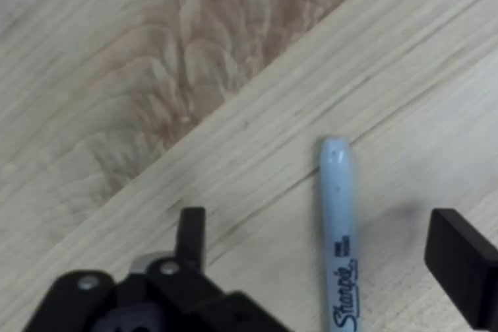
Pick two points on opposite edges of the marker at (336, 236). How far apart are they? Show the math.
True size ~ 1.2 cm
Edges: (322, 237), (356, 236)
Size in pixels = sqrt((356 - 322)**2 + (237 - 236)**2) = 34 px
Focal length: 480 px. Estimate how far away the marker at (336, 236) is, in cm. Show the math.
Depth = focal length * true size / size in pixels = 480 * 1.2 / 34 = 16.9 cm
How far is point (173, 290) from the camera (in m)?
0.110
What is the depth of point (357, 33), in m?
0.151
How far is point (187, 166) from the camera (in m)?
0.164
